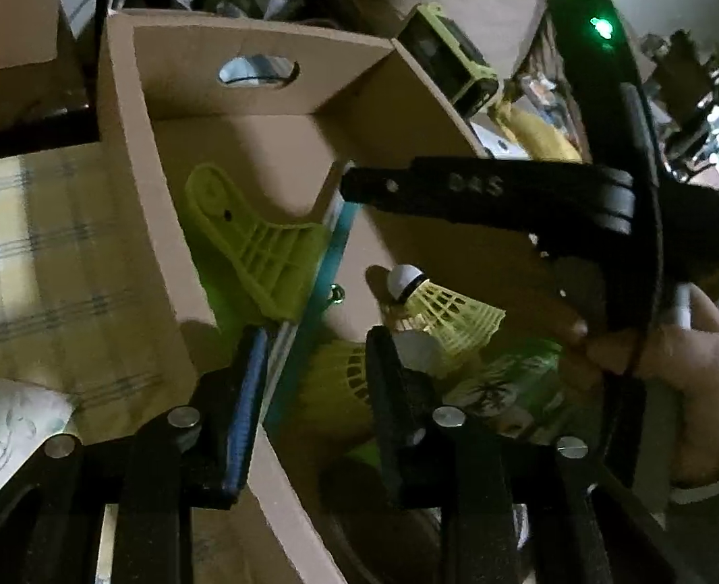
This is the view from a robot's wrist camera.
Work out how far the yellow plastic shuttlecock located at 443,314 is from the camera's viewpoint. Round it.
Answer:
0.27 m
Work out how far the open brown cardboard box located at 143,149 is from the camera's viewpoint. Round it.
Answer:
0.14 m
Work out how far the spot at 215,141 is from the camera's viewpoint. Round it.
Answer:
0.27 m
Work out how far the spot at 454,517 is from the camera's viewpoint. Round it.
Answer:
0.06 m
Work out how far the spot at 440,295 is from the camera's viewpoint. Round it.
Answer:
0.27 m
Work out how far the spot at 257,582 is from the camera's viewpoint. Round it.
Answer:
0.17 m
